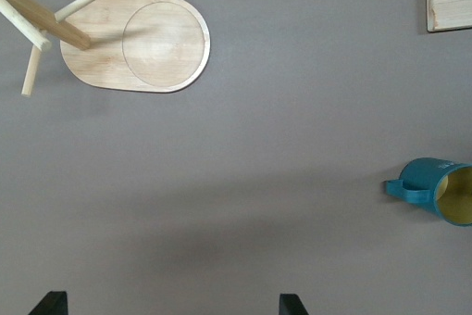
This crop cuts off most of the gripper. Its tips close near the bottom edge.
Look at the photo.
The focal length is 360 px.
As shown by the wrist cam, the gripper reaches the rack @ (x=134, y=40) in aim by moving up.
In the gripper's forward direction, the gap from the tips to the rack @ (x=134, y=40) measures 37 cm.
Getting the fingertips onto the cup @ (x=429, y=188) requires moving 31 cm to the right, 0 cm up and 30 cm forward.
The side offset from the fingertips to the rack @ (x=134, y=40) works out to 8 cm to the left.
